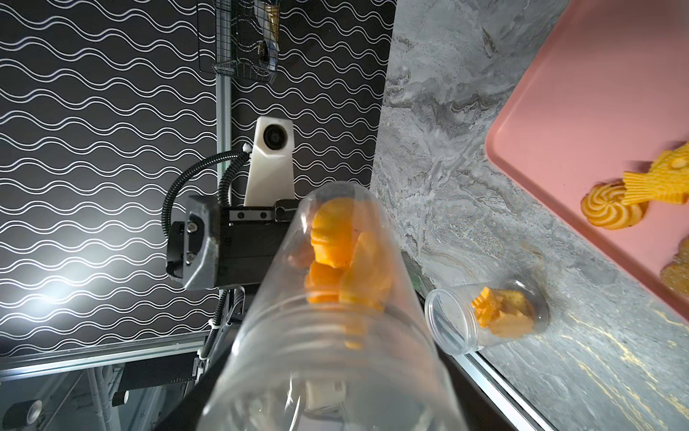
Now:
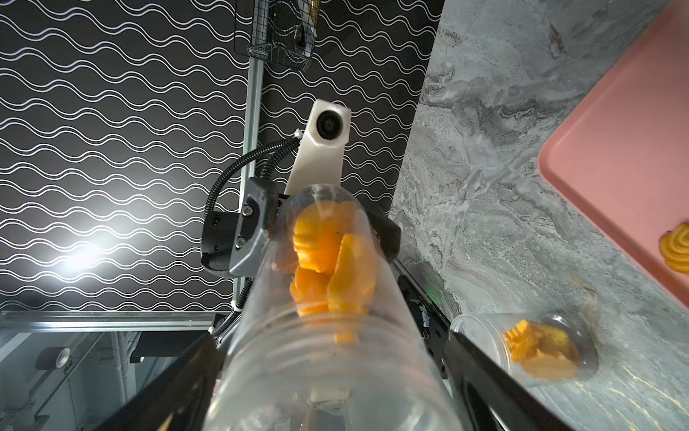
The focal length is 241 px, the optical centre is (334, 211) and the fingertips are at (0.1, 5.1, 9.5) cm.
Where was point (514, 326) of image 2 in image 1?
[478, 294]
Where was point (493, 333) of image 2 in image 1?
[461, 303]
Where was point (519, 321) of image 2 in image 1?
[482, 289]
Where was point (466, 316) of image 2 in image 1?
[437, 291]
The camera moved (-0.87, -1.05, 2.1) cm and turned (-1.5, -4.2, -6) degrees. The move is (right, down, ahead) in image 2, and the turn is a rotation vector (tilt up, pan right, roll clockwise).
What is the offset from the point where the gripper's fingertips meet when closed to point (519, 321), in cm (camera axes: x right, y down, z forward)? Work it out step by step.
In image 1: (482, 289)
Lens distortion: small
Without the rotation = (482, 289) rotated by (1.5, 4.2, 6) degrees = (497, 302)
Shift in x = 497 - 519 = -22 px
Pixels from centre = 497 - 334 = 163 px
Depth = (focal length · move right - pixels from centre · move ahead) / shift = (241 · (-0.87) - 163 · 2.1) / (-22) = (-209.67 - 342.3) / (-22) = -551.97 / (-22) = 25.1 cm
Right of the camera ≈ 19.4 cm
Down from the camera ≈ 10.8 cm
From the fingertips = (right, down, depth) - fingertips = (19.4, 10.8, 25.1) - (0.1, 5.1, 9.5) = (19.3, 5.7, 15.6) cm
Between the fingers? no
